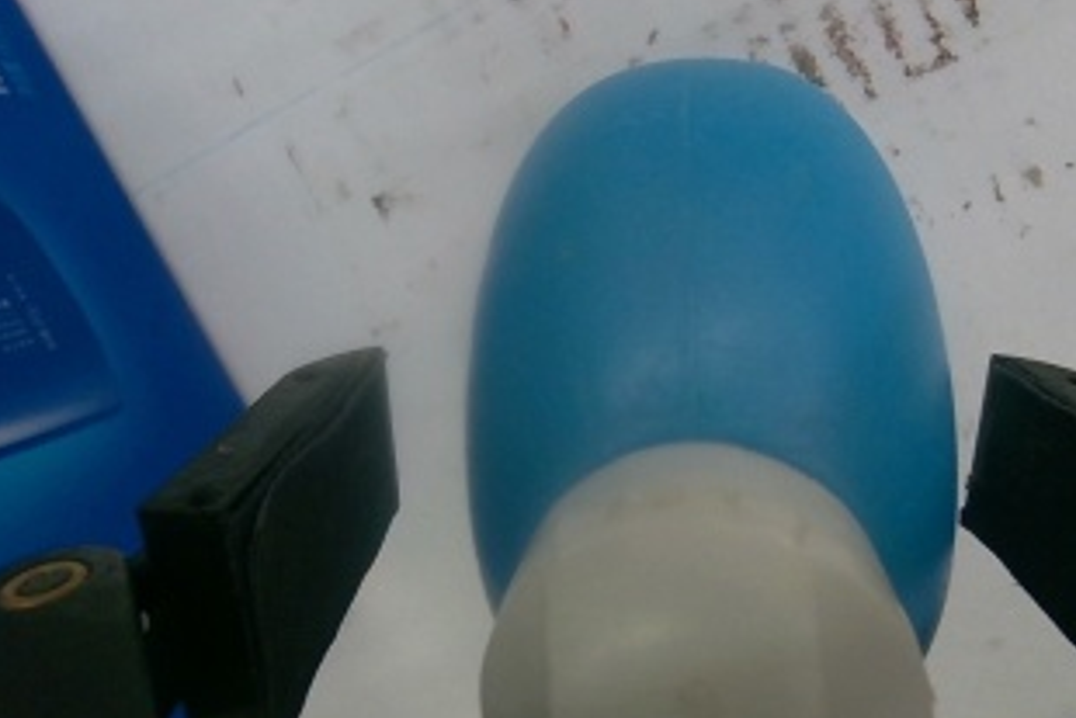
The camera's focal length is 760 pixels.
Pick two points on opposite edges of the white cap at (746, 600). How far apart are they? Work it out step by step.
Physical size ≈ 2.3 cm
Edge pixels: (508, 600), (893, 600)
Apparent size = 893 - 508 = 385 px
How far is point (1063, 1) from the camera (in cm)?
20.2
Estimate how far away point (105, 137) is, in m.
0.247
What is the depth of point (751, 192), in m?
0.060
